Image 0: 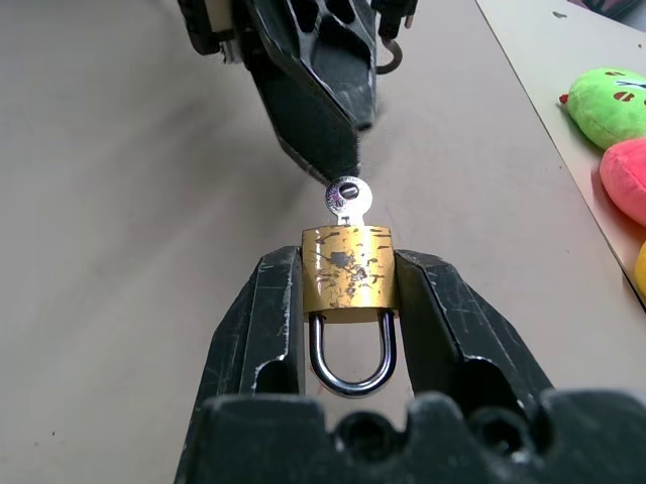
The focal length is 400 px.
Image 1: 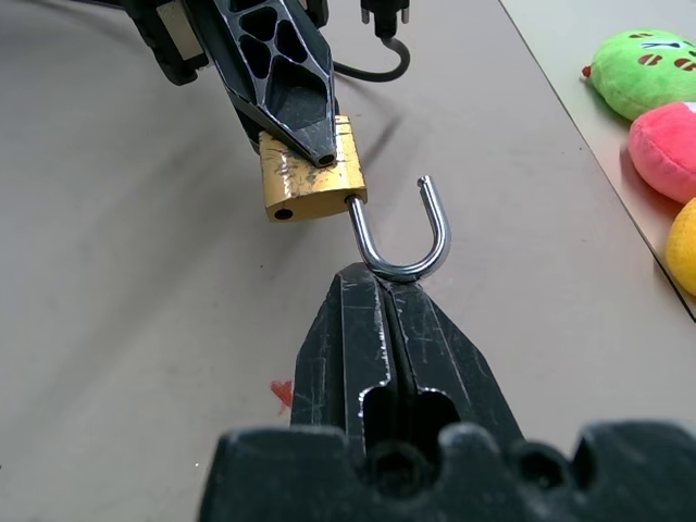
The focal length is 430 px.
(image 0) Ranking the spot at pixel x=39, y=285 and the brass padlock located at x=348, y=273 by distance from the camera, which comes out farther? The spot at pixel x=39, y=285 is more distant.
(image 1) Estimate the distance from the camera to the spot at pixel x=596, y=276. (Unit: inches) The camera is 9.4 inches from the spot at pixel x=596, y=276.
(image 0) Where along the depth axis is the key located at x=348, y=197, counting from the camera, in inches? Somewhere near 4.6 inches.
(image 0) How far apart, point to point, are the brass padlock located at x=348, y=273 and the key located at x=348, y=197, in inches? About 1.0 inches apart.
